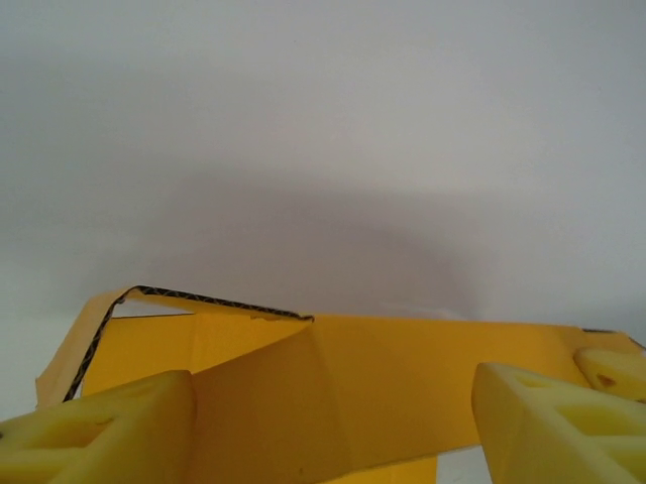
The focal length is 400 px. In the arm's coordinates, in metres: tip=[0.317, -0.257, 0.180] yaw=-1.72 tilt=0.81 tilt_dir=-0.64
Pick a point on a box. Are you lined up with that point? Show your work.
Box: pixel (384, 383)
Spot straight below the gripper: (310, 383)
Gap right in the image ≈ 0.024 m
Gap up in the image ≈ -0.001 m
Image right, in the arm's axes = (cos(yaw), sin(yaw)) = (cos(-1.72), sin(-1.72)) = (-0.149, -0.989)
Image up, in the arm's axes = (-sin(yaw), cos(yaw)) = (0.989, -0.149)
Move = gap right × image right + gap up × image up = 0.024 × (-0.149, -0.989) + (-0.001) × (0.989, -0.149) = (-0.005, -0.024) m
New position = tip + move = (0.317, -0.257) + (-0.005, -0.024) = (0.312, -0.281) m
Length of the move = √((-0.005)² + (-0.024)²) = 0.025 m
Lined up (within 0.02 m)? 0.025 ≥ 0.02, so no
